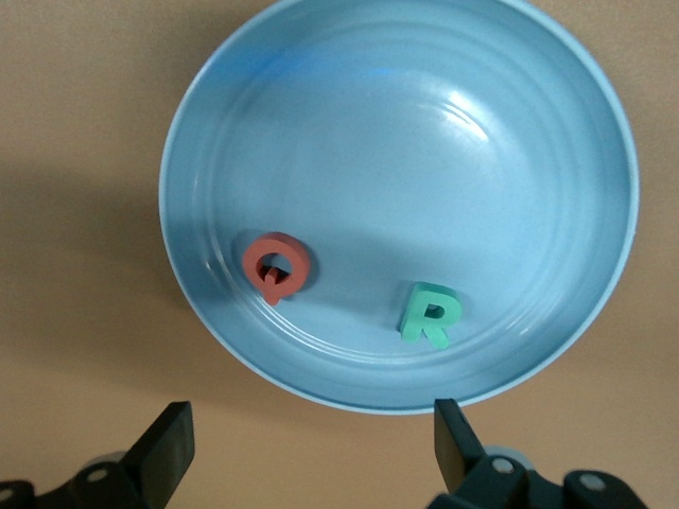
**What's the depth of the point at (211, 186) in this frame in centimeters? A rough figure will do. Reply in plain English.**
From where the picture was taken, the point at (211, 186) is about 19 cm away.

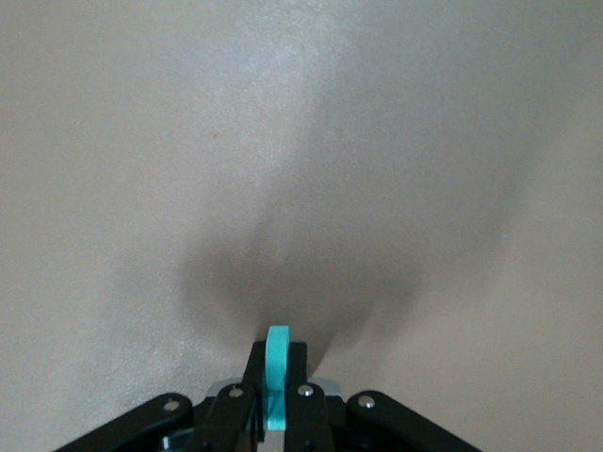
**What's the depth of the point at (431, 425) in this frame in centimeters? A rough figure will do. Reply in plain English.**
From where the picture was taken, the point at (431, 425) is about 10 cm away.

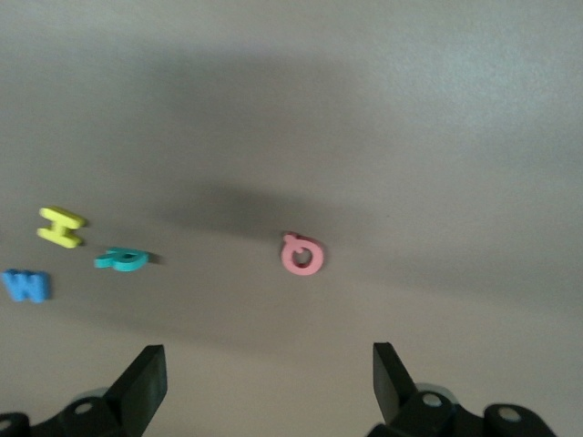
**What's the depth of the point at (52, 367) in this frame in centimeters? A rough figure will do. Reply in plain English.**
From where the picture was taken, the point at (52, 367) is about 37 cm away.

